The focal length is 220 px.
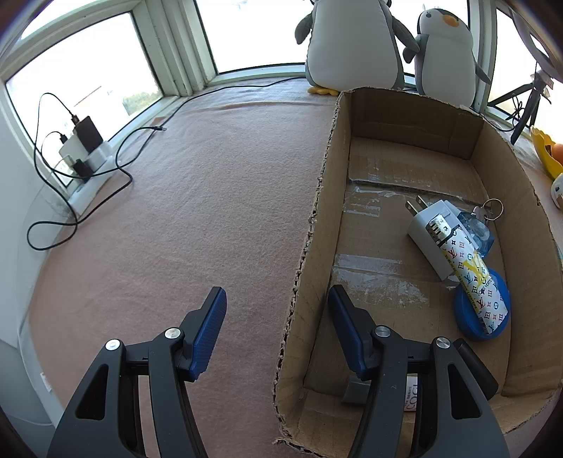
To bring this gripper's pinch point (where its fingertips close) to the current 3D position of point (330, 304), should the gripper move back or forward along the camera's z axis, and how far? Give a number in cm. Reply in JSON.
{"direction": "back", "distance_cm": 2.0}

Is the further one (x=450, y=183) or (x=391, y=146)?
(x=391, y=146)

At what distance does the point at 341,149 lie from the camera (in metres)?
0.147

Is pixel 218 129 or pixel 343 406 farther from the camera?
pixel 218 129

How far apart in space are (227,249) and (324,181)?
93 millimetres

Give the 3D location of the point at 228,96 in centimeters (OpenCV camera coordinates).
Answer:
(-10.5, -28.9, 37.9)

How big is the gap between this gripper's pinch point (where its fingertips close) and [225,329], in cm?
4.3

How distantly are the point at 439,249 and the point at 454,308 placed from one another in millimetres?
41

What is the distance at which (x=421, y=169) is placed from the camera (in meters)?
0.171

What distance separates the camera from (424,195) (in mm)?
154

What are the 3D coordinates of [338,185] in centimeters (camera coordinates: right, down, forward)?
(4.0, -3.3, 13.8)

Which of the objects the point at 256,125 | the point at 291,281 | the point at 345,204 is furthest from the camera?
the point at 256,125

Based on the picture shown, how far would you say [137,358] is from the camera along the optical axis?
0.198 ft

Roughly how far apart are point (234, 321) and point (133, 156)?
1.146 feet

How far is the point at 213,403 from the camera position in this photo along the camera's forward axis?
0.099 m

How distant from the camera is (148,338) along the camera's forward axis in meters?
0.127

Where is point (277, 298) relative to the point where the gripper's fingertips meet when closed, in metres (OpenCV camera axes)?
(-0.001, 0.006, 0.004)

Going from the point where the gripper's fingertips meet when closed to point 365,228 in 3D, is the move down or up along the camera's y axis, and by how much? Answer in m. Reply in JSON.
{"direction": "up", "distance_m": 0.039}

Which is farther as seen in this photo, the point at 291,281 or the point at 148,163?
the point at 148,163

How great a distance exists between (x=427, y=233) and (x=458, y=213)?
0.155 ft

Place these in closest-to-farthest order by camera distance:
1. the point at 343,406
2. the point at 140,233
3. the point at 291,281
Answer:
the point at 343,406, the point at 291,281, the point at 140,233

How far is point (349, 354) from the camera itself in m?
0.077

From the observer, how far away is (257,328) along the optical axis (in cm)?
12.5

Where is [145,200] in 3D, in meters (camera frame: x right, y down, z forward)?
(-0.158, -0.041, 0.220)

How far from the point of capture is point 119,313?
5.57 inches

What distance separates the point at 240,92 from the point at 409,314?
0.467 meters

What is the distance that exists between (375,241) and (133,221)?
23.8cm
